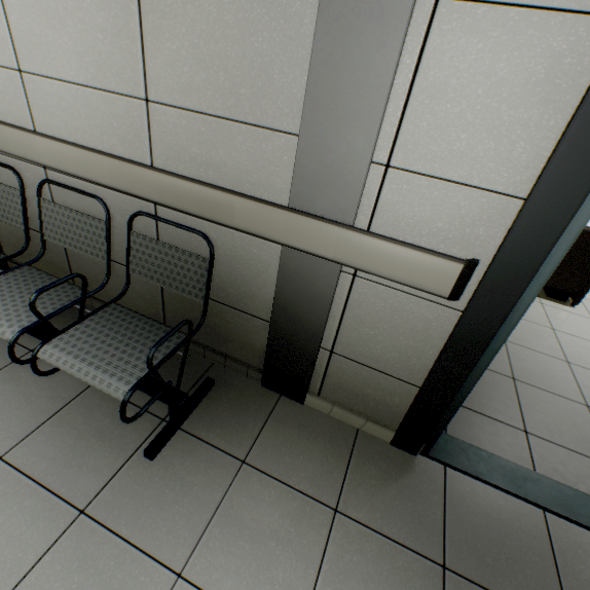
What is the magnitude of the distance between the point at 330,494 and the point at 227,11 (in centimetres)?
211

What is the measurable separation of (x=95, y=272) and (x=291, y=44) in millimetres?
1894

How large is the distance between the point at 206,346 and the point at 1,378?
112cm

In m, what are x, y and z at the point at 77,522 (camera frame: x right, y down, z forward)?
(-0.90, 0.95, 1.38)

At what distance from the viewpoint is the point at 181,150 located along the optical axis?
60.4 inches

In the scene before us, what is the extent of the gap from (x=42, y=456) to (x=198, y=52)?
1930 millimetres

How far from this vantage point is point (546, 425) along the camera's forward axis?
2.22m

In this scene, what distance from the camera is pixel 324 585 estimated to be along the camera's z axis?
4.42 feet

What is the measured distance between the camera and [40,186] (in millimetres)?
1871

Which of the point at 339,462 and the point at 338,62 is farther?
the point at 339,462

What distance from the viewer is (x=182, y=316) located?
2.12m

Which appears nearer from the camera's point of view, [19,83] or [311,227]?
[311,227]

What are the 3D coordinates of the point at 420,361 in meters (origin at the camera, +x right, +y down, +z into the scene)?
(0.61, 0.32, 1.60)

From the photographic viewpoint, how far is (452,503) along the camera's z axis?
67.0 inches

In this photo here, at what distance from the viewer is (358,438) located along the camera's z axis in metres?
1.91

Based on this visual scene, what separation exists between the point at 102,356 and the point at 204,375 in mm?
699

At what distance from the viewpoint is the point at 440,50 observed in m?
1.02

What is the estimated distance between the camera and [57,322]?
2.26 meters

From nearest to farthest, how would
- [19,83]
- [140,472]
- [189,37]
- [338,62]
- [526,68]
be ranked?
[526,68], [338,62], [189,37], [140,472], [19,83]

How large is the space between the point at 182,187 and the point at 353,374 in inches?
51.3

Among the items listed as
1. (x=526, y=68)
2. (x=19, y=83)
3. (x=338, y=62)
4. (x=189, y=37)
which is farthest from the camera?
(x=19, y=83)

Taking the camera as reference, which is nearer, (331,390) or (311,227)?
(311,227)

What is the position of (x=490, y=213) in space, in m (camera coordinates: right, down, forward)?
(0.70, -0.30, 1.18)
